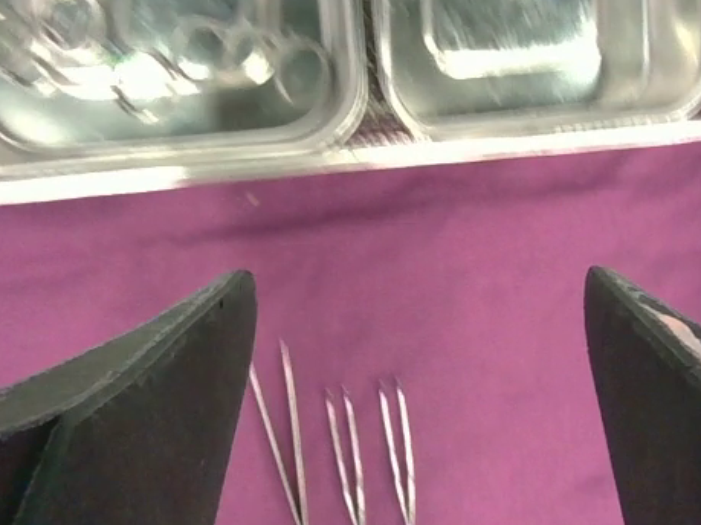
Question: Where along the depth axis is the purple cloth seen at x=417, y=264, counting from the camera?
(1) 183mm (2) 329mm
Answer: (2)

